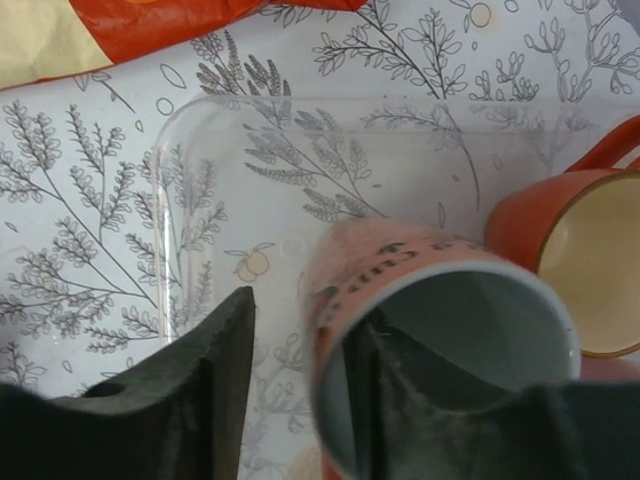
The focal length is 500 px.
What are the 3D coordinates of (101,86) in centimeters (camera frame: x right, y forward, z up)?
(-7.9, 17.4, 5.5)

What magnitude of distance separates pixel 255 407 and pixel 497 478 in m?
0.19

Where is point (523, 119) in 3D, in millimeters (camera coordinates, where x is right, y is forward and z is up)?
(85, 209, 50)

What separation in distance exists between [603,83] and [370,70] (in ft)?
0.34

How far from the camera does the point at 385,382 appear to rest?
79 mm

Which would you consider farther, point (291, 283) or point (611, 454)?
point (291, 283)

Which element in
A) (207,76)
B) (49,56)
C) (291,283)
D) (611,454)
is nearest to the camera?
(611,454)

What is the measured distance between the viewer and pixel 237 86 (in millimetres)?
184

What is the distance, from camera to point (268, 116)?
18.8 cm

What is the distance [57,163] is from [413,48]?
142 millimetres

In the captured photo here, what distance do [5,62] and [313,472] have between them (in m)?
0.20

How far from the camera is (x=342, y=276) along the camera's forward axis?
0.431 ft

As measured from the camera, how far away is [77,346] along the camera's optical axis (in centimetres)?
19.1

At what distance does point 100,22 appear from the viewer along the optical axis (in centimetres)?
15.2

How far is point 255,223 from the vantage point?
196 millimetres

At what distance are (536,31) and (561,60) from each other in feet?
0.05

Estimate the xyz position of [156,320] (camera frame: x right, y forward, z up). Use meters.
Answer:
(-0.065, 0.195, -0.032)

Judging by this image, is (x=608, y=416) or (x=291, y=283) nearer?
(x=608, y=416)

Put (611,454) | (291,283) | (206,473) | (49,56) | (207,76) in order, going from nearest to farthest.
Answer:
1. (611,454)
2. (206,473)
3. (49,56)
4. (207,76)
5. (291,283)

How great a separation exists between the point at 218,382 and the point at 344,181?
132mm

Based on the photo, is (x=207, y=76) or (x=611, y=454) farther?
(x=207, y=76)

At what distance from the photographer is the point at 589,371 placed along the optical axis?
19.8cm

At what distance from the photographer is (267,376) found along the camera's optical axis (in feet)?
0.69
